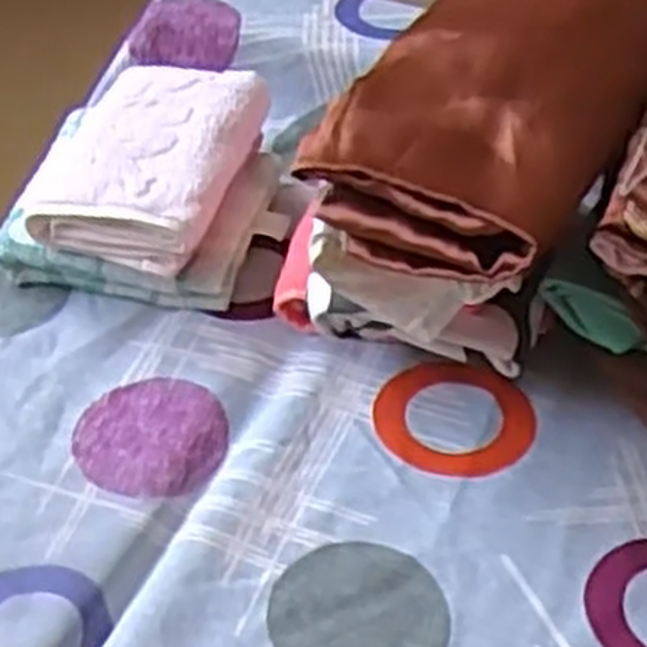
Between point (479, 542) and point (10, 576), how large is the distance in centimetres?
26.2

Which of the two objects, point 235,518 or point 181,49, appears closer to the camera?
point 235,518

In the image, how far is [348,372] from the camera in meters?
0.697

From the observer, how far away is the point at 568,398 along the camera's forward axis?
681 mm

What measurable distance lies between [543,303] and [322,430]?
0.501ft

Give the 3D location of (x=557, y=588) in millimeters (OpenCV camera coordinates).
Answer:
(125, 142, 590)

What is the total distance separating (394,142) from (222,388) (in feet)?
0.654

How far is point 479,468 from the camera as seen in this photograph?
645mm

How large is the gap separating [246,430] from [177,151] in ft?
0.655

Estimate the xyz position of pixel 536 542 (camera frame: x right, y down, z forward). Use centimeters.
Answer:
(11.8, 12.1, 61.1)

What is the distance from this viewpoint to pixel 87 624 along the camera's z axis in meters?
0.585

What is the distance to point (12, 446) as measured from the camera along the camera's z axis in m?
0.665

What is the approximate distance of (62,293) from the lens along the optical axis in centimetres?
76.7

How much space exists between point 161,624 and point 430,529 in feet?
0.514

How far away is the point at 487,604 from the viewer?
1.913ft

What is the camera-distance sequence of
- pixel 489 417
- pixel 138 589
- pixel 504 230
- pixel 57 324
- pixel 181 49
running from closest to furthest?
pixel 504 230 → pixel 138 589 → pixel 489 417 → pixel 57 324 → pixel 181 49

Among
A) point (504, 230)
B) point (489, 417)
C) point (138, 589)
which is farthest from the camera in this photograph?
point (489, 417)

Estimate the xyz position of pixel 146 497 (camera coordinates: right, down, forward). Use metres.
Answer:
(-0.103, 0.101, 0.638)

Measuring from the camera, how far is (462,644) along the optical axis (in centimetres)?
56.7

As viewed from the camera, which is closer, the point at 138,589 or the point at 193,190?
the point at 138,589

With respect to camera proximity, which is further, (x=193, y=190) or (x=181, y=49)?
(x=181, y=49)

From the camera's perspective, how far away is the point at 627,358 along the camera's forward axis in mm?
648

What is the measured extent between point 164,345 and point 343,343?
11.8cm
